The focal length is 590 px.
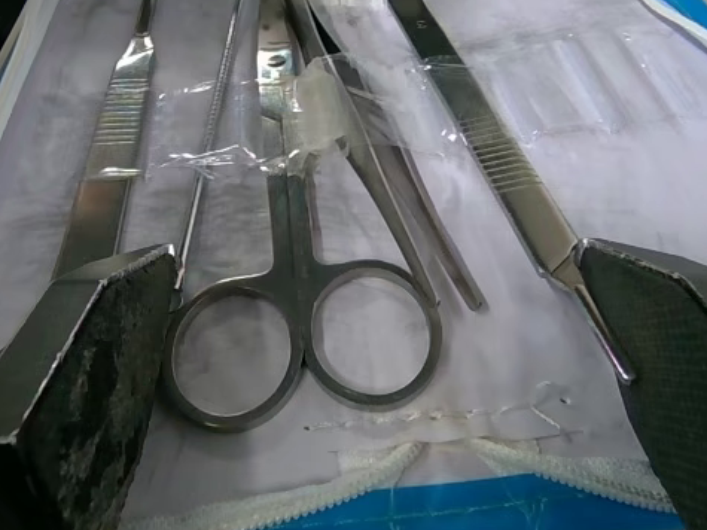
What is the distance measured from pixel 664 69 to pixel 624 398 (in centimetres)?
9.2

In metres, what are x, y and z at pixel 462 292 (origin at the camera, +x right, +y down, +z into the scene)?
(0.019, 0.005, 0.103)

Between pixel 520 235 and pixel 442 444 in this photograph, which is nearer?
pixel 442 444

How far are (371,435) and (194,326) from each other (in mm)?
35

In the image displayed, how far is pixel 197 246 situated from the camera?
0.108 metres

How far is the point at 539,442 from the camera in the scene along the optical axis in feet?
0.286

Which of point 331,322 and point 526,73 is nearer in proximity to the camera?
point 331,322

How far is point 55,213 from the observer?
4.48 inches

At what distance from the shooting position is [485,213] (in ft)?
0.370

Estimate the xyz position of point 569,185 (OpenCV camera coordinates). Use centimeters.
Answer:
(4.3, -1.6, 11.7)

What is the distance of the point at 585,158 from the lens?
121 millimetres

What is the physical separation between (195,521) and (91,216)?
6.2 centimetres

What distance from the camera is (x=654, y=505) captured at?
0.083m

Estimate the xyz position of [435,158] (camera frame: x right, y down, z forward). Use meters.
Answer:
(0.017, -0.022, 0.121)

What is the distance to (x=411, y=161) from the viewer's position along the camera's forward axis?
12.1cm

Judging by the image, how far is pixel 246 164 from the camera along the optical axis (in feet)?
0.394

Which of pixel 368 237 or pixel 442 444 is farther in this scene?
pixel 368 237

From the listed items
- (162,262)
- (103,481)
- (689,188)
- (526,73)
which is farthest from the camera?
(526,73)

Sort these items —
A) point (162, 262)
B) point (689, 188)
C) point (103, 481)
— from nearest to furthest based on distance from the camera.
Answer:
point (103, 481), point (162, 262), point (689, 188)

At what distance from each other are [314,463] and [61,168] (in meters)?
0.082

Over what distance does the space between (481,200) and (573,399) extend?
0.042 m

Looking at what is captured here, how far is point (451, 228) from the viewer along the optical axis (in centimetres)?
11.1

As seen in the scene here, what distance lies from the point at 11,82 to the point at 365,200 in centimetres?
8.9
